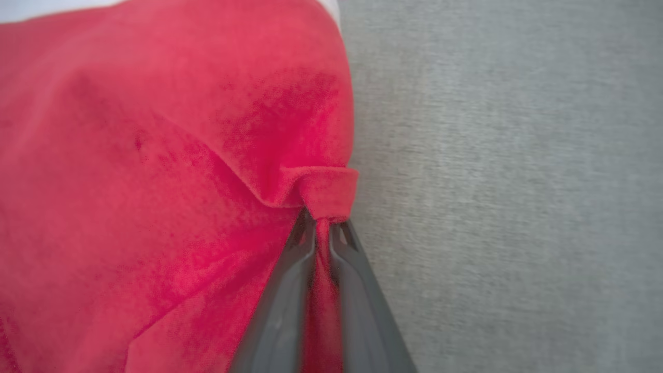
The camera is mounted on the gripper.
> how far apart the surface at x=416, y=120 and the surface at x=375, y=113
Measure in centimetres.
Around 1.8 centimetres
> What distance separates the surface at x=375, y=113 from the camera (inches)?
Around 4.4 inches
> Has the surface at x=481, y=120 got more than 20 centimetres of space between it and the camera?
No
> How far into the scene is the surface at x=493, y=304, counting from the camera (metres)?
Around 0.095 metres
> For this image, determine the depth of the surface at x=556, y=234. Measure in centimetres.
Around 9.6 centimetres
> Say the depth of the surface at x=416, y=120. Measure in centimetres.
Around 10.8 centimetres
